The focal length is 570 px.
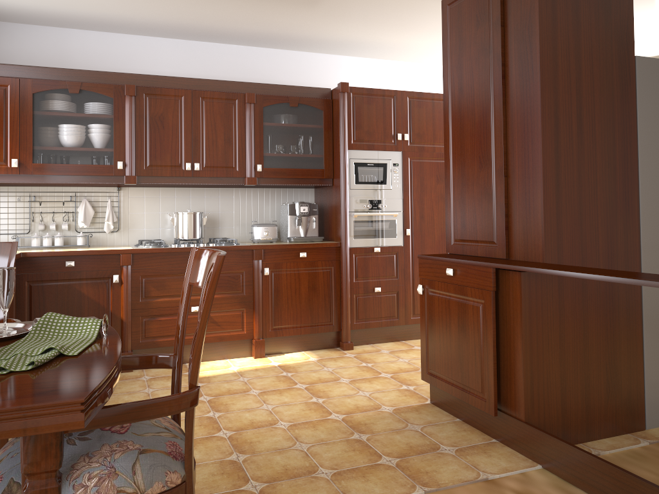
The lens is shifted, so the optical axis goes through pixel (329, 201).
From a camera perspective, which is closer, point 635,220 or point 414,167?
point 635,220

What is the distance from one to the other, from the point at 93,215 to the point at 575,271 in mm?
3466

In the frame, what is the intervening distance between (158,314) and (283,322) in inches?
35.1

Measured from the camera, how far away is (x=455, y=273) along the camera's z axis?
2.74m

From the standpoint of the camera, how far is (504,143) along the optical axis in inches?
105

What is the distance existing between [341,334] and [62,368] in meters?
3.52

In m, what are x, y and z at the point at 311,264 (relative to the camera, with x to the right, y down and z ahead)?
(-0.13, 0.48, 4.29)

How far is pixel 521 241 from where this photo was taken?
2581mm

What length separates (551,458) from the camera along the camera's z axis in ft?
7.30

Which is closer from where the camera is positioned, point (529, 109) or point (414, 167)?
point (529, 109)

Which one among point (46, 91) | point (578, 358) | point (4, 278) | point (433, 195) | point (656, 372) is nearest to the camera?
point (4, 278)

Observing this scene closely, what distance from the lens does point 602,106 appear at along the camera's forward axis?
2596mm

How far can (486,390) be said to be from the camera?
8.27 ft

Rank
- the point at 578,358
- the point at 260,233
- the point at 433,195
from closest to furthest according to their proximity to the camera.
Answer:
the point at 578,358, the point at 260,233, the point at 433,195

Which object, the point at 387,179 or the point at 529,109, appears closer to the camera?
the point at 529,109

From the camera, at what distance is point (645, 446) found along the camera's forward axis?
2478mm

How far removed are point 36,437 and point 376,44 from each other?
4.35 metres

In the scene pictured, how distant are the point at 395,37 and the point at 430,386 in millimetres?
2769

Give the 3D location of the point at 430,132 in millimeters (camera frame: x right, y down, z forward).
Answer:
(838, -573, 4704)

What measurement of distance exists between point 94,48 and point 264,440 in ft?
10.5

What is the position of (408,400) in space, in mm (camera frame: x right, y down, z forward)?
(430, 1086, 3105)

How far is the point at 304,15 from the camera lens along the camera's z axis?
4.04 metres

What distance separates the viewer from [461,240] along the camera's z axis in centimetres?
299
